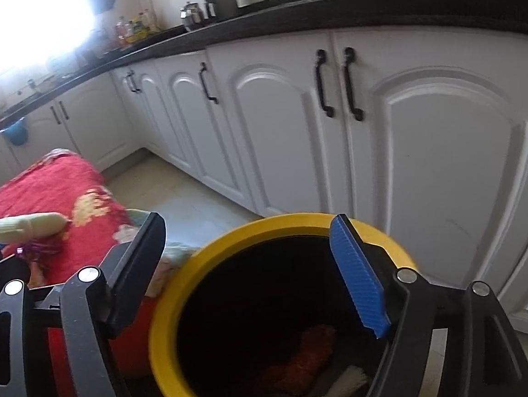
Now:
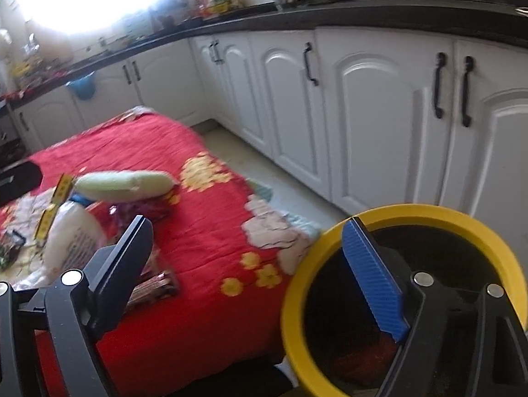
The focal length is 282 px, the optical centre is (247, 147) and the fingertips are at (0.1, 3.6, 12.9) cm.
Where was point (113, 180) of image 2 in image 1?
[5, 224]
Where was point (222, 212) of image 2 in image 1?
[94, 244]
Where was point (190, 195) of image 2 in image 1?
[77, 230]
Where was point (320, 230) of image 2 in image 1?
[189, 252]
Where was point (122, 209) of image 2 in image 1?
[24, 249]
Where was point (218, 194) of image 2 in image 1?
[94, 227]
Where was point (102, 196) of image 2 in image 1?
[4, 239]
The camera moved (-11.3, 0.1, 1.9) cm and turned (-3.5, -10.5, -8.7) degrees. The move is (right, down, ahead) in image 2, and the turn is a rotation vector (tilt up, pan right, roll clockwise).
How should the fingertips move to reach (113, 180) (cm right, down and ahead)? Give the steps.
In image 1: (5, 224)
Lens distortion: too large to triangulate
Depth: about 27.5 cm
Right of the camera: about -14.4 cm
Down from the camera: about 3.6 cm
Offset = (right, down, depth) - fingertips = (-14.4, 3.6, 27.5) - (0.1, 3.6, 12.9) = (-14.5, 0.0, 14.6) cm
If I closed now, would that point be between the fingertips? no
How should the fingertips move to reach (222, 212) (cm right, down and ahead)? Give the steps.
In image 1: (94, 244)
Lens distortion: too large to triangulate
Depth: about 30.4 cm
Right of the camera: about -2.8 cm
Down from the camera: about 7.2 cm
Offset = (right, down, depth) - fingertips = (-2.8, 7.2, 30.4) - (0.1, 3.6, 12.9) = (-2.9, 3.6, 17.5) cm
If I closed now, would that point be between the fingertips? no
